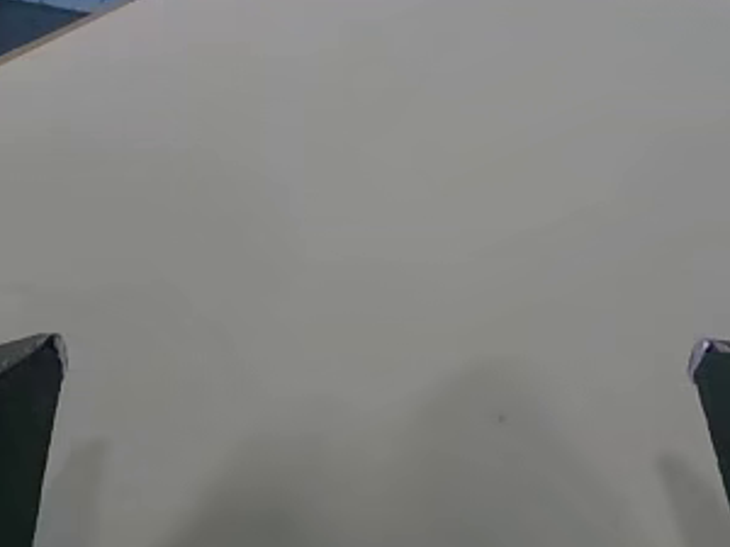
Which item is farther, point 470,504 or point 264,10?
point 264,10

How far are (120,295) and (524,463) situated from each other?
0.064 meters

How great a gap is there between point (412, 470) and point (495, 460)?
1.1cm

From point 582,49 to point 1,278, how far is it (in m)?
0.144

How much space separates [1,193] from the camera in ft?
0.531

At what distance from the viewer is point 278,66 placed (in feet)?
0.682

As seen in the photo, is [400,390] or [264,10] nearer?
[400,390]

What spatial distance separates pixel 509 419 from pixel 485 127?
7.9cm

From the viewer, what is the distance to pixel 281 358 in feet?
0.443

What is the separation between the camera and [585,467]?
4.89 inches

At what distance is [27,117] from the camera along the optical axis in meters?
0.184

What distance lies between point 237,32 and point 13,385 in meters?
0.148

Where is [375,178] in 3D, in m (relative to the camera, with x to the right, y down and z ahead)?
(0.002, -0.017, 0.174)

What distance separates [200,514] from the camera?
113 millimetres

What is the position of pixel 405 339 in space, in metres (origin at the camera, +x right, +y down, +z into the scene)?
(0.006, 0.010, 0.141)

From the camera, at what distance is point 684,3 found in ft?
0.839

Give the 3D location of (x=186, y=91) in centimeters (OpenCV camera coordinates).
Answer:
(-3.7, -3.7, 19.7)

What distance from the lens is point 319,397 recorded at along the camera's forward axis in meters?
0.130

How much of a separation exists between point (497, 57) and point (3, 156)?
110 mm

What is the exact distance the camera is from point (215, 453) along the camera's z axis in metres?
0.120
